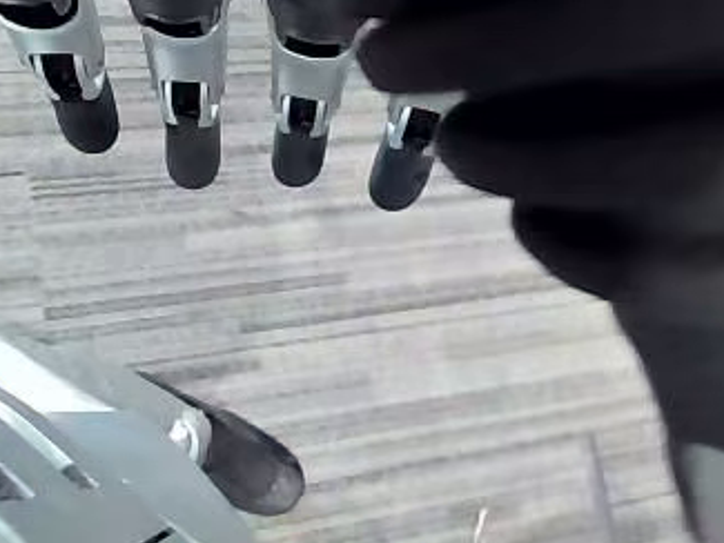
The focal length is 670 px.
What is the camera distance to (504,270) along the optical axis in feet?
2.011

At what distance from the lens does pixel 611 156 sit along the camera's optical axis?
6.4 centimetres

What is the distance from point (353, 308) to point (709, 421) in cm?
49.7

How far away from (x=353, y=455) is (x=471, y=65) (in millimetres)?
515

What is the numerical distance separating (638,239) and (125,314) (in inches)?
20.25

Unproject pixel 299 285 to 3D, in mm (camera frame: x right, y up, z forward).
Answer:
(-53, -12, 569)

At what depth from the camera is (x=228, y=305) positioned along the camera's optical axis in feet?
1.812

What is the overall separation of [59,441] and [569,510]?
20.06 inches

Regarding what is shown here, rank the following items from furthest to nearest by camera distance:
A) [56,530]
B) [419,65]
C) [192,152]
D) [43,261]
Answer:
[43,261], [192,152], [56,530], [419,65]

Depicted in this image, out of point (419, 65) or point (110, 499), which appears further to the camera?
point (110, 499)

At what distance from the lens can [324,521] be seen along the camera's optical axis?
21.29 inches

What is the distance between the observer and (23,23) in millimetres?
129

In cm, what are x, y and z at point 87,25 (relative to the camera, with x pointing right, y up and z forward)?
(-5.8, 5.2, 14.1)

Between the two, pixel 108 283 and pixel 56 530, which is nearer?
pixel 56 530

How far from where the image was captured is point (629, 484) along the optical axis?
0.602 meters

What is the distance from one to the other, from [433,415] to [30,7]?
50.0 centimetres

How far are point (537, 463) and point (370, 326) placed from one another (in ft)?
0.613

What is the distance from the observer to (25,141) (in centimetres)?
54.0

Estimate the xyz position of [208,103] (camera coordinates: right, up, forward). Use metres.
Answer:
(-0.040, 0.044, 0.175)

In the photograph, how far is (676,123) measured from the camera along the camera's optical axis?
5.9 cm

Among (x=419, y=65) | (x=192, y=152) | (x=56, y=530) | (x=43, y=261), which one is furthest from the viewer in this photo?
(x=43, y=261)

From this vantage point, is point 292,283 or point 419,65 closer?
point 419,65

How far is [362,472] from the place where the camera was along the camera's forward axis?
1.817 feet
